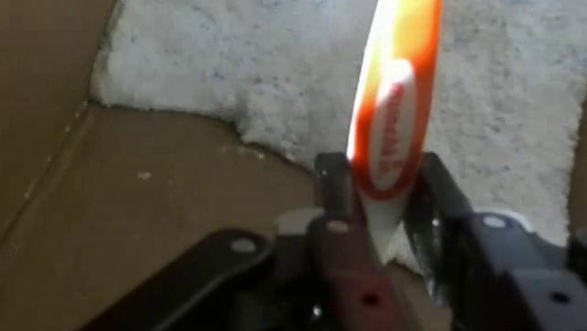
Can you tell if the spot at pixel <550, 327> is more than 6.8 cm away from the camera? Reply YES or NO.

YES

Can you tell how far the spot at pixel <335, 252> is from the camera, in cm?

Depth: 12.1 cm.

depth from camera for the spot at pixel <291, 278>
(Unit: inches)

About 4.8 in.

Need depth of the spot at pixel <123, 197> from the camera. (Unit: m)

Its depth is about 0.173 m.

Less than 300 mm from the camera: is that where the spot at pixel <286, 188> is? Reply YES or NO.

YES

